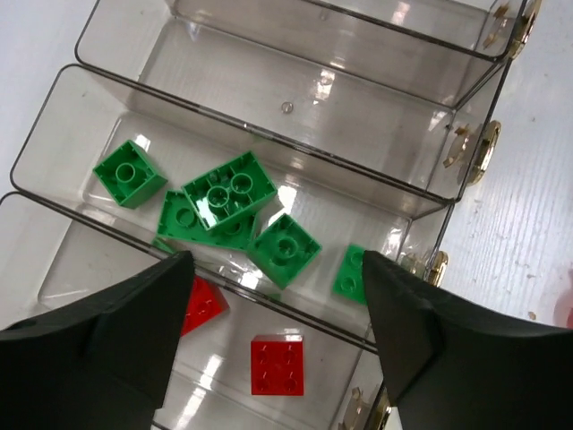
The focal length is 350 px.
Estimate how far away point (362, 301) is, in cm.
20.8
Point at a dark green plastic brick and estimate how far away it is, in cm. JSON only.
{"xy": [235, 190], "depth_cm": 22.0}
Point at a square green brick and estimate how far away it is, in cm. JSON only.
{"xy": [349, 286], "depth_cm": 21.3}
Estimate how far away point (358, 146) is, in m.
0.24
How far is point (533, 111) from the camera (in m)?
0.23
